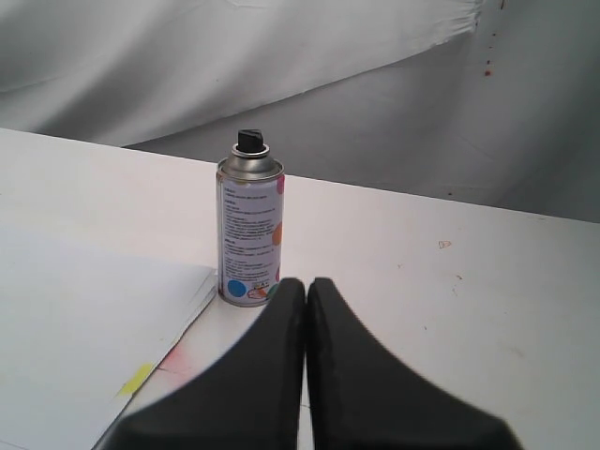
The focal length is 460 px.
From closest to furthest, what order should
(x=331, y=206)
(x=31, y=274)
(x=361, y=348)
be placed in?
(x=361, y=348) < (x=31, y=274) < (x=331, y=206)

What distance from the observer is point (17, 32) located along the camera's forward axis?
1.017 metres

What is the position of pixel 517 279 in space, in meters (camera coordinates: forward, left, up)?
(0.508, -0.238, -0.079)

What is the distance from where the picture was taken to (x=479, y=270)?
0.519 meters

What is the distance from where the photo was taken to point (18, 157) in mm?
724

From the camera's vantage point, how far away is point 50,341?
1.243 ft

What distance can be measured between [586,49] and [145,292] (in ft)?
2.750

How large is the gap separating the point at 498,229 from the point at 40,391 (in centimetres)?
53.7

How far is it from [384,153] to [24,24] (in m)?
0.823

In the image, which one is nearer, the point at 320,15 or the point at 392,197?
the point at 392,197

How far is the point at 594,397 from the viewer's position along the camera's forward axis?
36.3cm

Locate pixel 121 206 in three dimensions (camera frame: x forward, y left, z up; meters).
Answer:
(0.602, 0.230, 0.001)

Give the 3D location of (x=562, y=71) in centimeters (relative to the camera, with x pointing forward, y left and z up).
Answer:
(84.7, -47.7, 24.6)

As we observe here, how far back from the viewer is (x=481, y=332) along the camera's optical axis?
1.397ft

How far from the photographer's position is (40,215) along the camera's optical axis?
0.568m

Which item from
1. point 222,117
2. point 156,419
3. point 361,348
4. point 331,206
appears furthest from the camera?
point 222,117

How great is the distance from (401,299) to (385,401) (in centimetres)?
41.1

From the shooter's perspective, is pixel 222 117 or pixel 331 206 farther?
pixel 222 117

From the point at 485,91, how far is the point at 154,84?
0.679 metres

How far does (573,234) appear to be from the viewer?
61.2cm

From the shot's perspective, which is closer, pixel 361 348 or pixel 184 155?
pixel 361 348

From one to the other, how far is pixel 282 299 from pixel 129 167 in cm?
66.8

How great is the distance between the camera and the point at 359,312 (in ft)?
1.437
